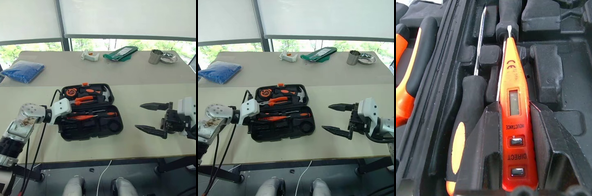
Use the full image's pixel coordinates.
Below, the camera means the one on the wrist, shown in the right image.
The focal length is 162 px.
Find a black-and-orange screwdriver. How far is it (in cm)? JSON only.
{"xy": [463, 139], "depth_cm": 10.1}
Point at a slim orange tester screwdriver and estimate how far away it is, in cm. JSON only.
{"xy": [514, 119], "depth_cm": 8.7}
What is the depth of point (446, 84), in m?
0.119
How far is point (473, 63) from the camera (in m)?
0.133
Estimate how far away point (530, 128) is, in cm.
8.5
